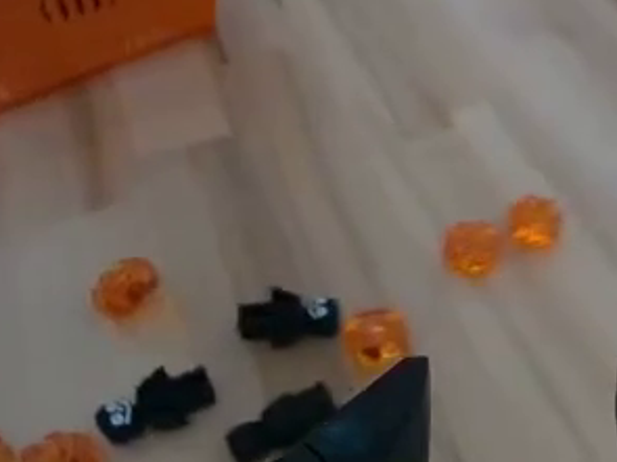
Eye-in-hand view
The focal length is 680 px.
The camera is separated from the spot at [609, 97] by 32.1cm.
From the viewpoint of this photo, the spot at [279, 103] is 33.3cm away.
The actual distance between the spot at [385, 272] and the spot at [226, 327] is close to 6.1cm.
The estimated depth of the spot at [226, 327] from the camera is 25.3cm.
